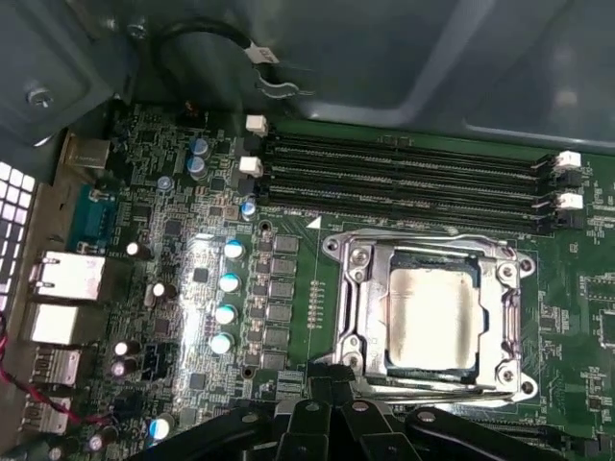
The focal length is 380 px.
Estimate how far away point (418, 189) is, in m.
0.186
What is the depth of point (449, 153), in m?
0.191
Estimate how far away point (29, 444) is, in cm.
14.9
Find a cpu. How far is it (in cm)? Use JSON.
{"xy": [432, 311], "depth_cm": 17.0}
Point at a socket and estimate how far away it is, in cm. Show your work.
Position in the image: (356, 317)
Opposite edges: (338, 317), (519, 317)
Apparent size = 519 - 338 = 181 px
Real size: about 8.4 cm
Depth = focal length * real size / apparent size = 380 * 8.4 / 181 = 17.6 cm
